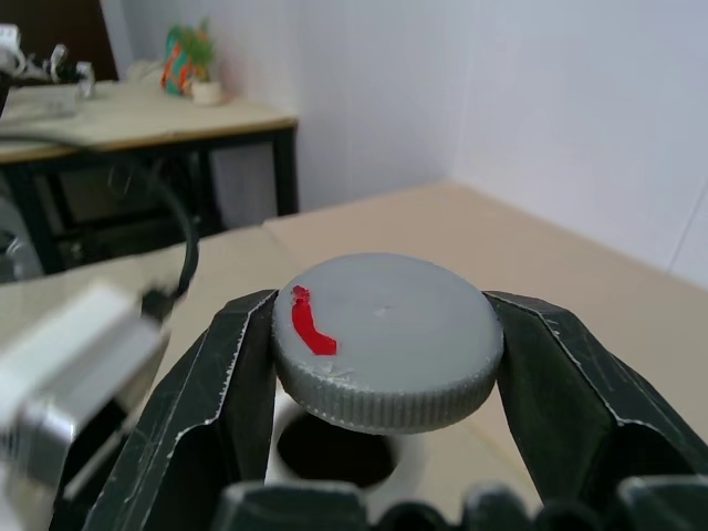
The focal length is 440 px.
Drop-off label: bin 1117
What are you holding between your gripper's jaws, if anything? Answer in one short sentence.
You are holding a round grey lid with a ridged edge.
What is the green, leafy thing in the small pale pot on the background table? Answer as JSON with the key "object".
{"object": "plant"}
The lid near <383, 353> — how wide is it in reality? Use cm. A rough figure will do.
~4 centimeters.
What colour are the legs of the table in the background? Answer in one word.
Black
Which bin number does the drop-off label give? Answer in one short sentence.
The drop-off label gives bin 1117.
